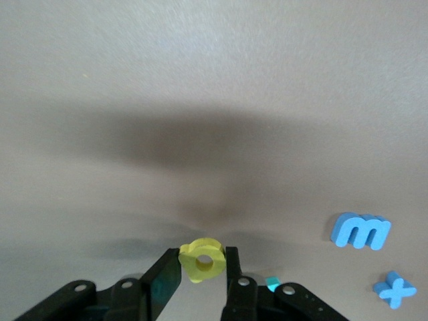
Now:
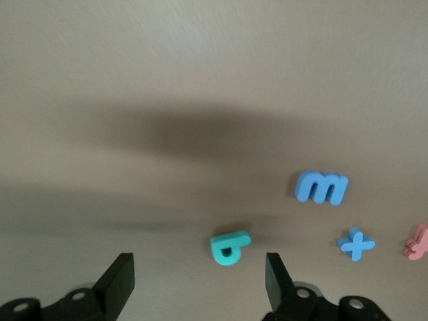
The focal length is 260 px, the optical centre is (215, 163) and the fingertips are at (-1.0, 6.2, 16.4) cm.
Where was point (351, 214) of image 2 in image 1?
[391, 259]
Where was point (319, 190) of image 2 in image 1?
[359, 234]
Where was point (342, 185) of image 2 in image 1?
[384, 229]
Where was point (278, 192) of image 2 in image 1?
[314, 235]
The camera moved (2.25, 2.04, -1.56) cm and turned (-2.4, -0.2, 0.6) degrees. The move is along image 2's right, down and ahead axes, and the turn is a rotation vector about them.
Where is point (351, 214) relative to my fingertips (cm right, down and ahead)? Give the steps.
In image 1: (391, 259)
Lens distortion: small
Without the rotation = (391, 259) rotated by (2.4, 0.2, -0.6) degrees = (391, 245)
Disparity in x = 391 - 351 = 40 px
Pixels from centre = 391 - 215 = 176 px
Depth = (focal length * move right - pixels from centre * move ahead) / disparity = (260 * 2.25 - 176 * (-1.56)) / 40 = (585 - (-274.56)) / 40 = 859.56 / 40 = 21.5 cm
Right of the camera = (x - centre x) * depth / focal length = (351 - 215) * 21.5 / 260 = 11.2 cm
Down from the camera = (y - centre y) * depth / focal length = (214 - 163) * 21.5 / 260 = 4.2 cm
Offset = (right, down, depth) - fingertips = (11.2, 4.2, 21.5) - (-1.0, 6.2, 16.4) = (12.2, -2.0, 5.1) cm
If I closed now, would that point be between the fingertips? no
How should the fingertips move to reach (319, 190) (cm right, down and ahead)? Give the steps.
In image 1: (359, 234)
Lens distortion: small
Without the rotation = (359, 234) rotated by (2.4, 0.2, -0.6) degrees = (359, 221)
Disparity in x = 359 - 319 = 40 px
Pixels from centre = 359 - 215 = 144 px
Depth = (focal length * move right - pixels from centre * move ahead) / disparity = (260 * 2.25 - 144 * (-1.56)) / 40 = (585 - (-224.64)) / 40 = 809.64 / 40 = 20.2 cm
Right of the camera = (x - centre x) * depth / focal length = (319 - 215) * 20.2 / 260 = 8.1 cm
Down from the camera = (y - centre y) * depth / focal length = (190 - 163) * 20.2 / 260 = 2.1 cm
Offset = (right, down, depth) - fingertips = (8.1, 2.1, 20.2) - (-1.0, 6.2, 16.4) = (9.1, -4.1, 3.8) cm
If I closed now, would that point be between the fingertips? no
